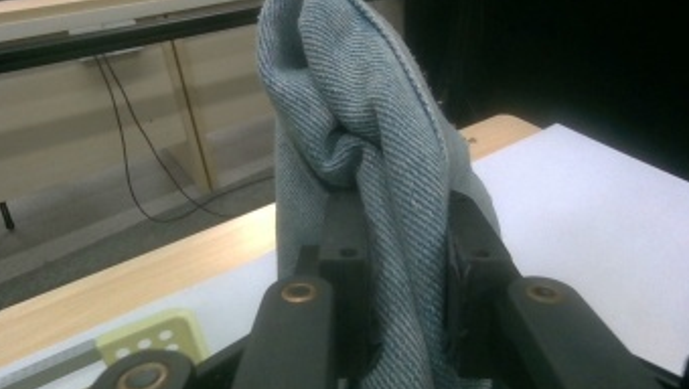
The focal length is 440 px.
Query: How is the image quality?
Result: Somewhat grainy and soft, with a very dark background on the right.
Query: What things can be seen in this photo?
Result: A piece of blue denim, black gripper fingers, a wooden table with a white sheet on it, a light green object with holes, and some dark cables.
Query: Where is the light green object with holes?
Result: It is on the white surface at the lower left, next to the gripper.
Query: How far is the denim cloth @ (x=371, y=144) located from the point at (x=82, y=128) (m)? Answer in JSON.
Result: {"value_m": 1.410}
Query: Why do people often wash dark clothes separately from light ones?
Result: Dye from the dark clothes can run and stain the light ones.
